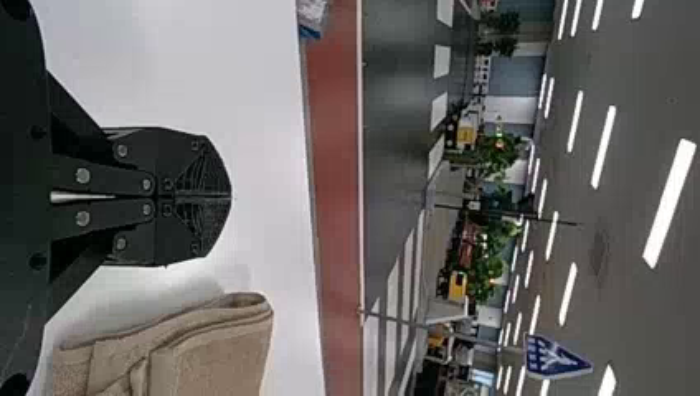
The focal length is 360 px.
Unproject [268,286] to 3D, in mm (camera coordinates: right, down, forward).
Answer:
(-112, 123, 490)

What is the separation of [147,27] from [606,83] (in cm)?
729.8

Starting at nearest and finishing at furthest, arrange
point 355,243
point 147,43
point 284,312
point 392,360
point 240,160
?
point 147,43, point 240,160, point 284,312, point 355,243, point 392,360

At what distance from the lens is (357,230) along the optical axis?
3.544 meters

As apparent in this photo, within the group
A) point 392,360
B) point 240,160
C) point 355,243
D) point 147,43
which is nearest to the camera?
point 147,43

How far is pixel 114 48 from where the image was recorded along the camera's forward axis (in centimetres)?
26.1

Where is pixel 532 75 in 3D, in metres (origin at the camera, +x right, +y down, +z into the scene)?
(6.838, -4.566, 13.324)

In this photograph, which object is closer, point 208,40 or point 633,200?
point 208,40

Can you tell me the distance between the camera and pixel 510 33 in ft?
43.022

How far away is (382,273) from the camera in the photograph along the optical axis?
4.513 m

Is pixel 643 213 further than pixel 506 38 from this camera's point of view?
No

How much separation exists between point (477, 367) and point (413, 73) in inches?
389.08

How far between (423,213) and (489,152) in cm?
333.8

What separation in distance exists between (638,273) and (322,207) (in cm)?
356.9

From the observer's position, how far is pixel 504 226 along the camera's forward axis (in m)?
13.185

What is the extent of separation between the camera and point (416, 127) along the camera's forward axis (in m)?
5.465

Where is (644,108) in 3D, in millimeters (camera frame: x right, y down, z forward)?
(3517, -1058, 4225)

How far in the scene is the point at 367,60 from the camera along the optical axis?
3.234m

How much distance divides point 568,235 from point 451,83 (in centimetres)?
420.6

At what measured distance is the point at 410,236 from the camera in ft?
19.231

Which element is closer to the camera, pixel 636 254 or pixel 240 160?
pixel 240 160

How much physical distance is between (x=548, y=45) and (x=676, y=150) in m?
11.266

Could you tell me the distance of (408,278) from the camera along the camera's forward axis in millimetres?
6077
